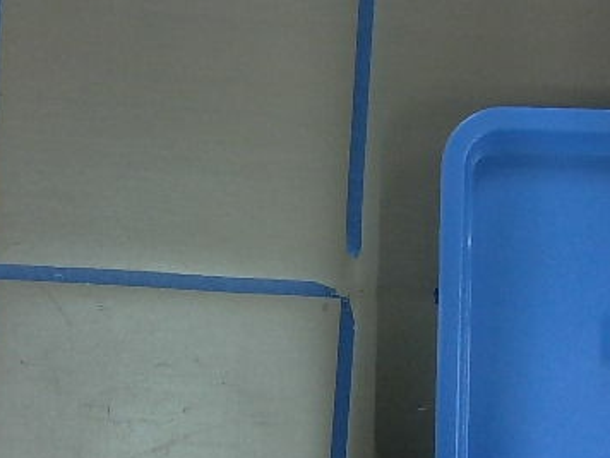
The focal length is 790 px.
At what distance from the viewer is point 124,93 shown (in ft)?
1.726

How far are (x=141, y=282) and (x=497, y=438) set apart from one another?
0.837 ft

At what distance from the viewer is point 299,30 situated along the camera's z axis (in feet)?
1.716

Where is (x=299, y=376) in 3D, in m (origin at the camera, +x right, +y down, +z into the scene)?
(-0.004, 0.097, 0.521)

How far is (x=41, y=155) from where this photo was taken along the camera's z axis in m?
0.527

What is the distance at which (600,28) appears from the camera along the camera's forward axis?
0.518 meters

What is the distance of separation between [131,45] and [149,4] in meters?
0.030

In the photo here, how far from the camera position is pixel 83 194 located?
20.72 inches

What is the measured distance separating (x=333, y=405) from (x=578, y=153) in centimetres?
23.0

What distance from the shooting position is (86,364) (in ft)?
1.723

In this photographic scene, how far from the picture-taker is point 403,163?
52.1 centimetres

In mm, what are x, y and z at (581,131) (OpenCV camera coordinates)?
(172, -61, 488)

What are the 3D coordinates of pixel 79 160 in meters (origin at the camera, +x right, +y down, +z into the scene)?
(-0.147, -0.045, 0.527)

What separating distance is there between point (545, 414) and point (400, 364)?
0.101 meters

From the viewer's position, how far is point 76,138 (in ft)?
1.728

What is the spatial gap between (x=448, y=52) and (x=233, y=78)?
0.465 feet

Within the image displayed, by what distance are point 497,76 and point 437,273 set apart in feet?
0.445

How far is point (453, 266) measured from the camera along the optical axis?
48.7 centimetres
